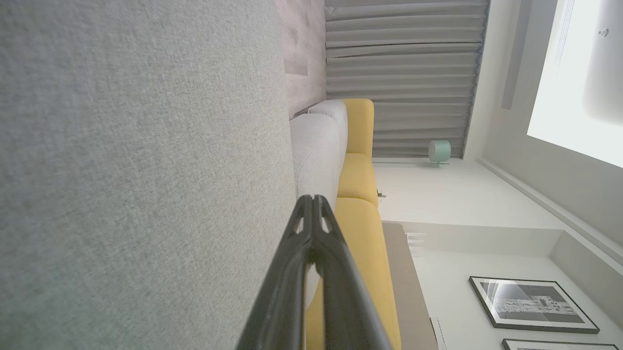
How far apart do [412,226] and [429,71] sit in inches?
92.86

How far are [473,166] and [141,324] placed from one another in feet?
12.862

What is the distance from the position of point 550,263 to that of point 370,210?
1.638 meters

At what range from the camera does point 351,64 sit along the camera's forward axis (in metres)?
3.307

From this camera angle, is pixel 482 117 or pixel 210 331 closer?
pixel 210 331

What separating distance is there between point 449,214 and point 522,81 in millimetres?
1994

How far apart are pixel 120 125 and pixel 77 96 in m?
0.020

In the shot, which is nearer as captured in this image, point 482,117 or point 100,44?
point 100,44

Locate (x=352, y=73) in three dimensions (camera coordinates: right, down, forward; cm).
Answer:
(59.1, -158.4, 335.2)

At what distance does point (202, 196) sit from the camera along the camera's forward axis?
16.5 cm

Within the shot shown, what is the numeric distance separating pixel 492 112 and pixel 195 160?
4.106 metres

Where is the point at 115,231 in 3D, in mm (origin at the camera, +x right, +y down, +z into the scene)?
(-91, 22, 108)

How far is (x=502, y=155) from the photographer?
300.3cm

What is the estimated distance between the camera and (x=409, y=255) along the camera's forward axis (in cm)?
162.9

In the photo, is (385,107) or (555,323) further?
(385,107)

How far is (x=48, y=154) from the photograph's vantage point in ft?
0.272

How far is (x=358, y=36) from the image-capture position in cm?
314.8

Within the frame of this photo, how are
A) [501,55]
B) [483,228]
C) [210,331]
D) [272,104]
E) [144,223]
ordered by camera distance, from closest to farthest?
[144,223], [210,331], [272,104], [483,228], [501,55]

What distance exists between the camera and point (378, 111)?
3507mm

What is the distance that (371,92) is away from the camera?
3.411 metres

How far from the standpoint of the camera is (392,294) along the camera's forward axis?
40.19 inches

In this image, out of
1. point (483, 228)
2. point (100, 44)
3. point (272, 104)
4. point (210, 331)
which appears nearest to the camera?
point (100, 44)

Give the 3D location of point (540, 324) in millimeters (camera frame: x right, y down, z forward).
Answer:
(1394, 850, 1356)
